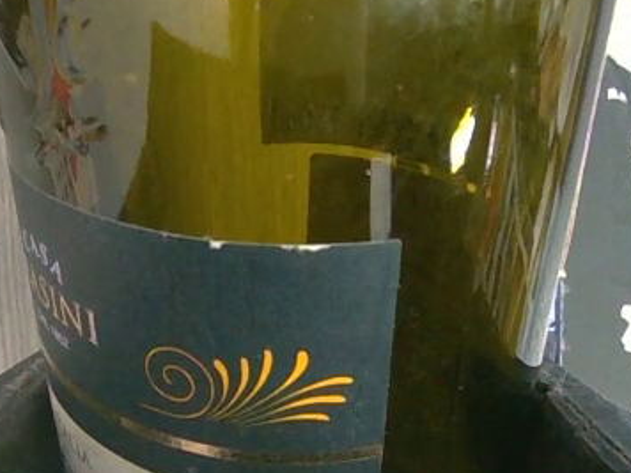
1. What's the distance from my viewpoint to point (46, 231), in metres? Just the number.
0.084
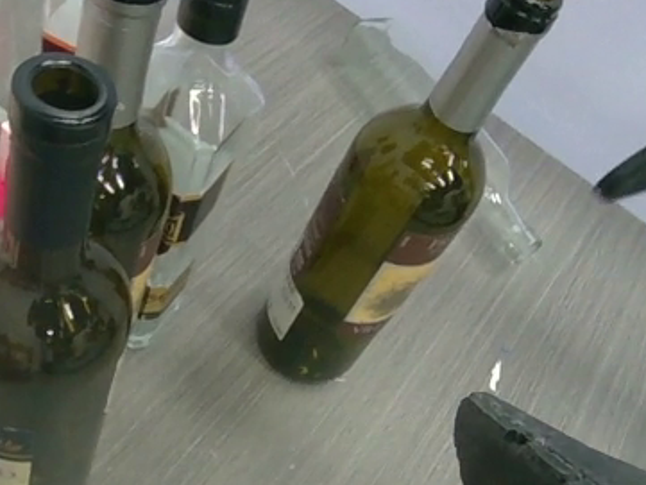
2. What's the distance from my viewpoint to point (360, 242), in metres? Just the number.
0.420
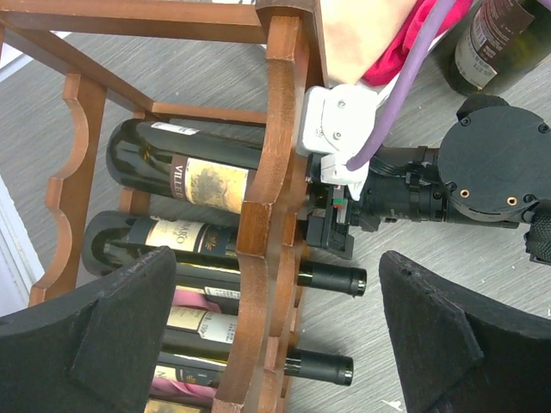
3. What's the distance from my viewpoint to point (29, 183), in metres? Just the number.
0.505
